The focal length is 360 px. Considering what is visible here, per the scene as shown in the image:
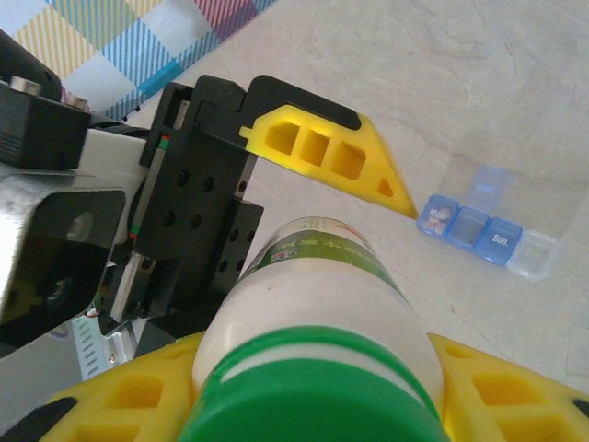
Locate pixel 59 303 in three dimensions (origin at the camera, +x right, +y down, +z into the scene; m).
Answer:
(-0.059, 0.021, 0.091)

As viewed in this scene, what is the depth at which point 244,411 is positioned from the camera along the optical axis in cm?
4.7

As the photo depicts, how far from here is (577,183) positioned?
33.6 cm

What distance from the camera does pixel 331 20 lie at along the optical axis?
528 millimetres

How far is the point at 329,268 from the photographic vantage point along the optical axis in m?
0.071

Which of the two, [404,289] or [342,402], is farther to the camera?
[404,289]

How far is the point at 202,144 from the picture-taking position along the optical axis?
0.134 meters

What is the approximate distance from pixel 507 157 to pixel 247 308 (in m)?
0.389

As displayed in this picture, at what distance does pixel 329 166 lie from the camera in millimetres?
118

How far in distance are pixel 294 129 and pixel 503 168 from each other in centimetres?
32.4

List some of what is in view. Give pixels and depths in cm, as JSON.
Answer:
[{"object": "green cap", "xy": [313, 396], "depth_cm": 4.7}]

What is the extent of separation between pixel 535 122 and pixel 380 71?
0.620 ft

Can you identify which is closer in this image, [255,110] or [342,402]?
[342,402]

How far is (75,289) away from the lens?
0.314 feet

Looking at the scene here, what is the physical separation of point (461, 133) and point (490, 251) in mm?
144

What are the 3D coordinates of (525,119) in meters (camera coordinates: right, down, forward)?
(0.247, -0.108, 0.375)

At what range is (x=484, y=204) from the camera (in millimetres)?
336

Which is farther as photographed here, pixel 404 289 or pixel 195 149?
pixel 404 289
